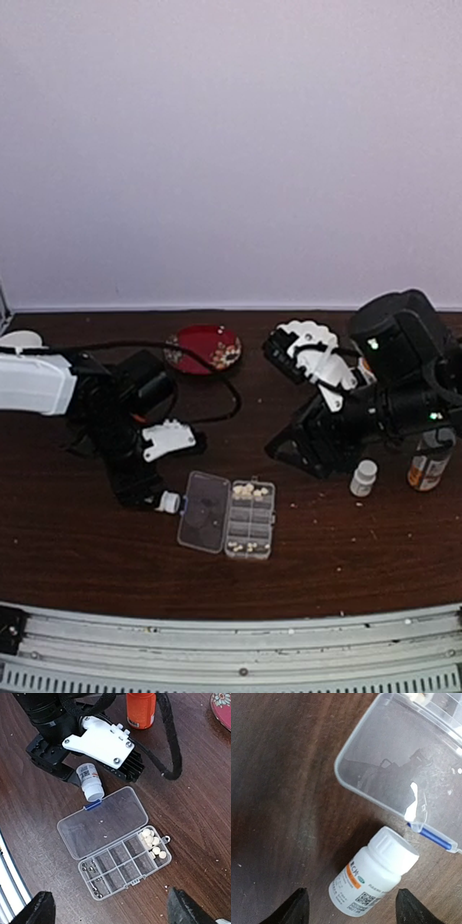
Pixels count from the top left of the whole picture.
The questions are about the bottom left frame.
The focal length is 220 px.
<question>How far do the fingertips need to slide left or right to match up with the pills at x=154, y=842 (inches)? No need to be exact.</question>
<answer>right 3 inches</answer>
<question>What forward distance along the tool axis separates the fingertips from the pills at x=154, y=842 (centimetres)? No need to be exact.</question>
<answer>19 centimetres</answer>
